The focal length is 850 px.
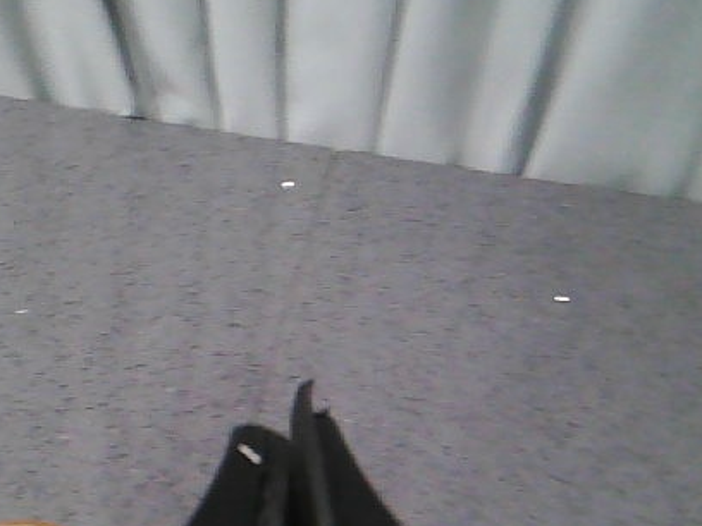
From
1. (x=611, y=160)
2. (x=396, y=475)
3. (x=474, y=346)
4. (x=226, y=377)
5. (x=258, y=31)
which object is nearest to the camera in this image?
(x=396, y=475)

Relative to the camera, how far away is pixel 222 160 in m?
0.609

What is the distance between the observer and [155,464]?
43.2 centimetres

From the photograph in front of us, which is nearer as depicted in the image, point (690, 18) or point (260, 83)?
point (690, 18)

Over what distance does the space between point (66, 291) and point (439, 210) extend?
0.841 feet

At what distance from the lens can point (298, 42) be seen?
0.572 m

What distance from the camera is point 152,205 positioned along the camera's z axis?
569 mm

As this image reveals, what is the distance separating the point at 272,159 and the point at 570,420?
275mm

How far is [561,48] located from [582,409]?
237mm

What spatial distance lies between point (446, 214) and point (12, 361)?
0.299m

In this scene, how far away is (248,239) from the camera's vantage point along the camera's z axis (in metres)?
0.555

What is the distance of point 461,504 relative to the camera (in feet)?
1.436

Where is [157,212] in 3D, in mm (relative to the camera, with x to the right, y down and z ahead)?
(-131, -34, 564)

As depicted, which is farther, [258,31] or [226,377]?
[258,31]

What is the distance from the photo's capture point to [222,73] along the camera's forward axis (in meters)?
0.596

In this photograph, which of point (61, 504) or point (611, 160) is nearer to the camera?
point (61, 504)

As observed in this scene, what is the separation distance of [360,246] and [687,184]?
0.239 m

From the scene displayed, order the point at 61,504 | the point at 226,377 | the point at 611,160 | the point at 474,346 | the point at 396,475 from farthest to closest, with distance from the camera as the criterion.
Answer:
the point at 611,160
the point at 474,346
the point at 226,377
the point at 396,475
the point at 61,504

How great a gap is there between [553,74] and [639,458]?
25.7 centimetres

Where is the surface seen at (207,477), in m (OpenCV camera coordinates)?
(-0.074, 0.110, 0.431)

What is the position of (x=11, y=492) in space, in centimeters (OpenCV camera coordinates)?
(-16.9, 11.5, 41.2)

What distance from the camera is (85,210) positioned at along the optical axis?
0.559 m

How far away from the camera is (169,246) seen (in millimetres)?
543
